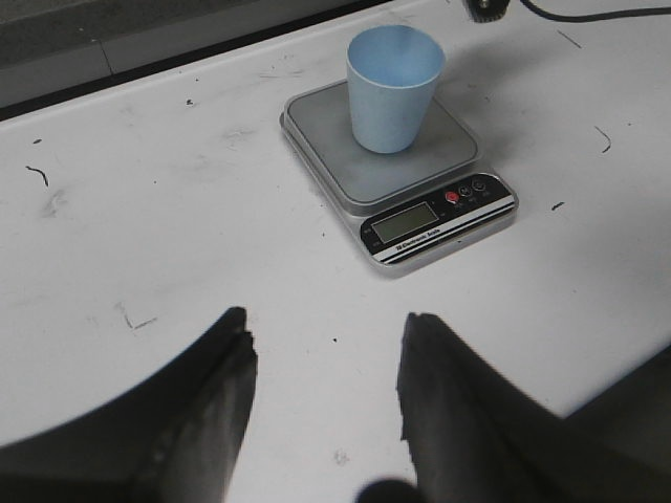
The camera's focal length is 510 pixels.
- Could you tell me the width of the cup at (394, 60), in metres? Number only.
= 0.066
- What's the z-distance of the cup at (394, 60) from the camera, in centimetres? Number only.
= 43.2
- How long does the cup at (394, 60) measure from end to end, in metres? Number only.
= 0.100
